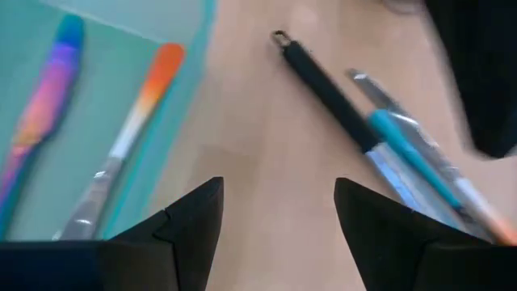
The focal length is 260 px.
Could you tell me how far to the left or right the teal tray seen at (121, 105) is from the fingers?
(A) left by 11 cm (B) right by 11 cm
(A)
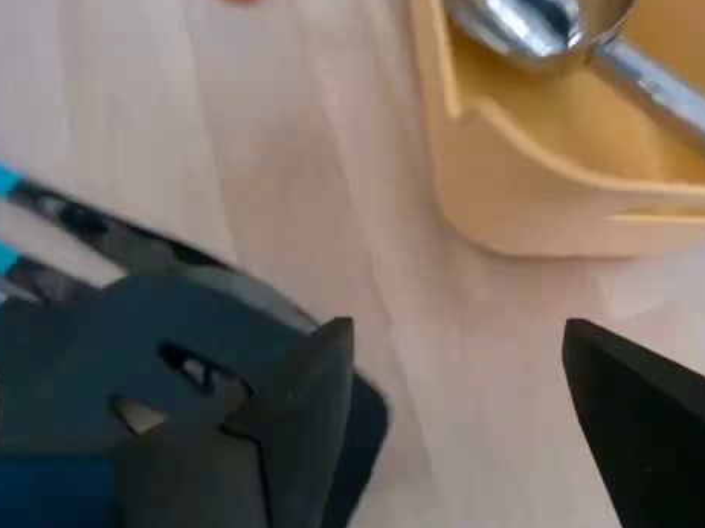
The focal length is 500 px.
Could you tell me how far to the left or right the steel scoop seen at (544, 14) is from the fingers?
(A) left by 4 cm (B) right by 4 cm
(B)
